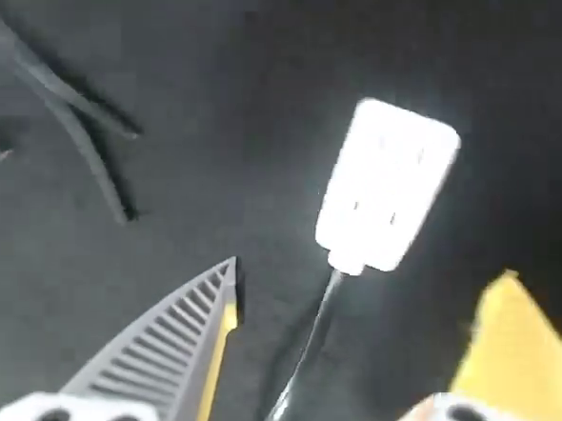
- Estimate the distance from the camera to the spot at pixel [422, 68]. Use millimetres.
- around 145 mm
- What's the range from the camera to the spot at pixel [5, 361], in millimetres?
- around 199 mm
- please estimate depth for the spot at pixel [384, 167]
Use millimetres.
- around 154 mm
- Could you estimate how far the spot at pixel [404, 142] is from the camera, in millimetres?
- around 151 mm
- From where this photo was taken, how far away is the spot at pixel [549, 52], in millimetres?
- around 139 mm
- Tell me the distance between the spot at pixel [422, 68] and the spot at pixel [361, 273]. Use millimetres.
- around 76 mm
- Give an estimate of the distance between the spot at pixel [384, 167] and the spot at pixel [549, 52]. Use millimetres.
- around 61 mm
